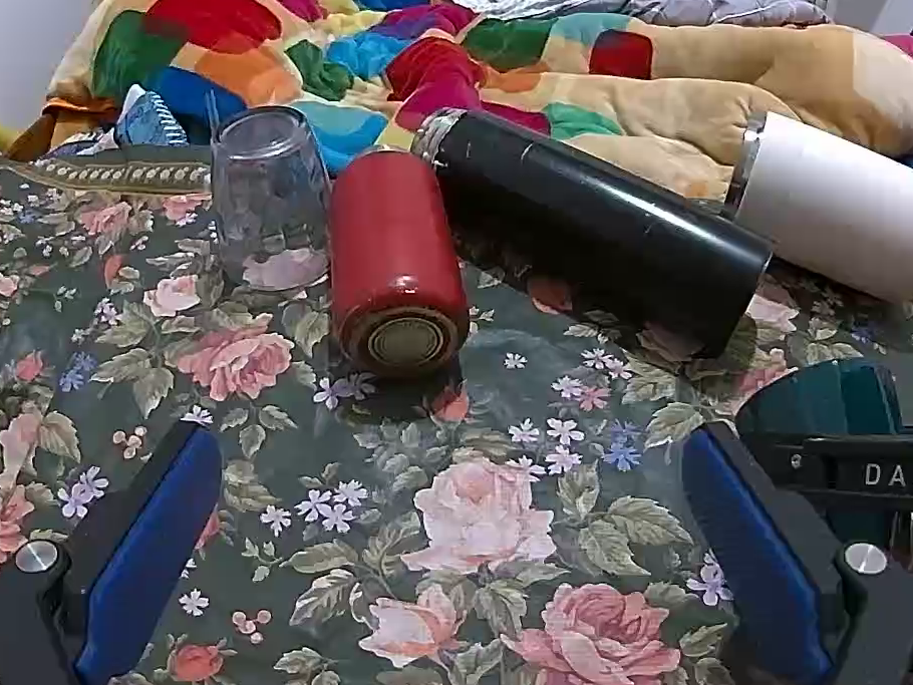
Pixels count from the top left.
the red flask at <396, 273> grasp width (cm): 6
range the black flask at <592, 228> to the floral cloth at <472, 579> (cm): 17
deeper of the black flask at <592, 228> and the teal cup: black flask
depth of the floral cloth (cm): 22
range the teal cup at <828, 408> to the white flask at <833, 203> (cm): 16
